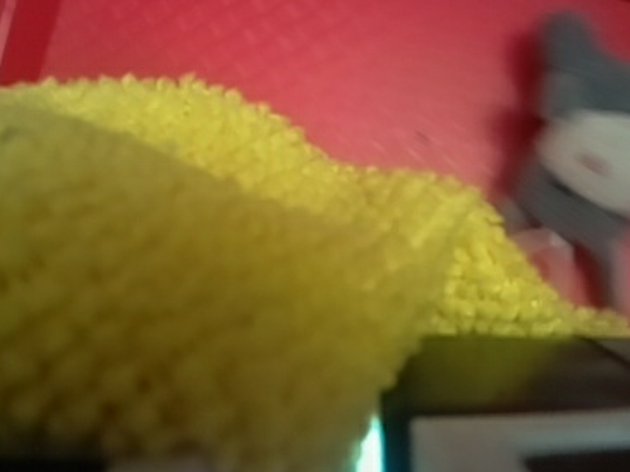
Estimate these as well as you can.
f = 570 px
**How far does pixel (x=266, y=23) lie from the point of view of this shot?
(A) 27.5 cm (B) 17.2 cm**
B

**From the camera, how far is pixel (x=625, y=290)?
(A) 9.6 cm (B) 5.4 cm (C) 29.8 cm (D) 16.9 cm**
D

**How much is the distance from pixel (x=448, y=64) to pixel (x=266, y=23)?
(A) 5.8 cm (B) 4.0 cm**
A

